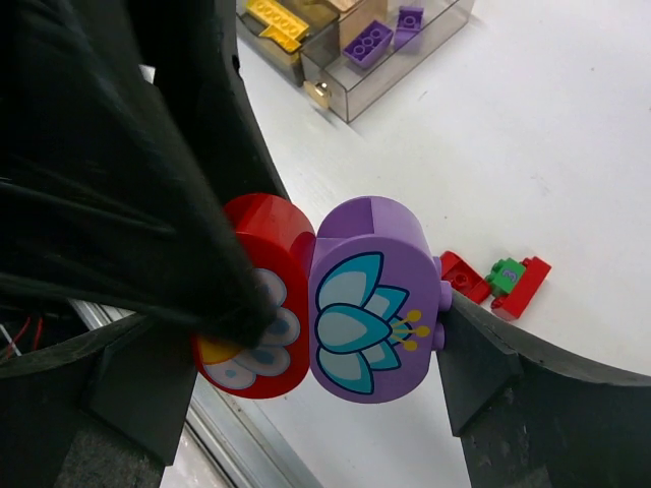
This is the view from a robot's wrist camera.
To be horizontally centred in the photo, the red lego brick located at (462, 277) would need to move left.
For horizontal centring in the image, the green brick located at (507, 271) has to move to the left.
